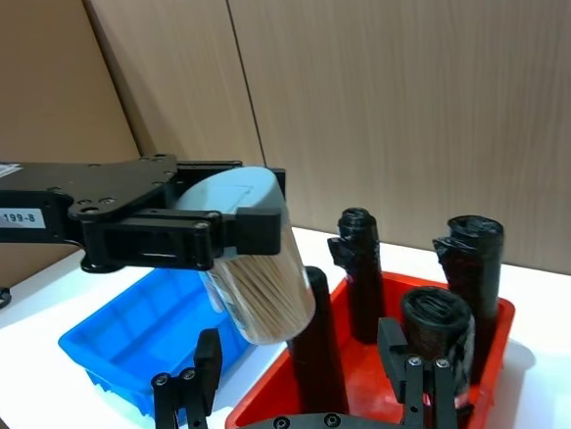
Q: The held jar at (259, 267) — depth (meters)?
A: about 0.176 m
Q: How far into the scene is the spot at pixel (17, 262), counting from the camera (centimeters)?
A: about 75.9 cm
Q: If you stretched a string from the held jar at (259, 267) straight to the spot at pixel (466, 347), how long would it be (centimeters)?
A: about 15.1 cm
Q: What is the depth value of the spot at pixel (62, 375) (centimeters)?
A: about 50.3 cm
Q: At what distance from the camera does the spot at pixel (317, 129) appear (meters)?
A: about 0.606 m
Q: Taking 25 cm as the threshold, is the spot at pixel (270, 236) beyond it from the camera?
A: no
